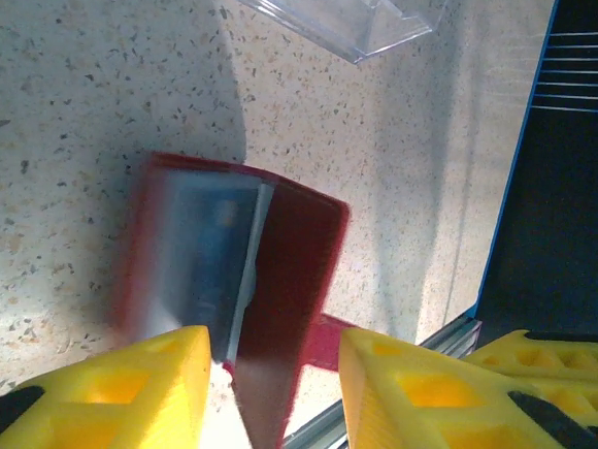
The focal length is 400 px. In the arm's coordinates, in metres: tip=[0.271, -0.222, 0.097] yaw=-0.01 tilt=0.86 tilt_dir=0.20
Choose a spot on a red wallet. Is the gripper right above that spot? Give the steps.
Red wallet: pixel (287, 334)
Spot straight below the gripper: (98, 245)
Error right in the image ≈ 0.036 m
Error up in the image ≈ -0.030 m
Image right, in the arm's axes = (cos(yaw), sin(yaw)) = (cos(-0.01), sin(-0.01)) = (1.000, -0.010)
Image up, in the arm's axes = (-sin(yaw), cos(yaw)) = (0.010, 1.000)
Move = error right × image right + error up × image up = 0.036 × (1.000, -0.010) + (-0.030) × (0.010, 1.000) = (0.036, -0.030) m
Goal = tip + move = (0.271, -0.222) + (0.036, -0.030) = (0.307, -0.252) m
Distance to move = √(0.036² + (-0.030)²) = 0.047 m
Lined up (within 0.02 m)? 0.047 ≥ 0.02, so no
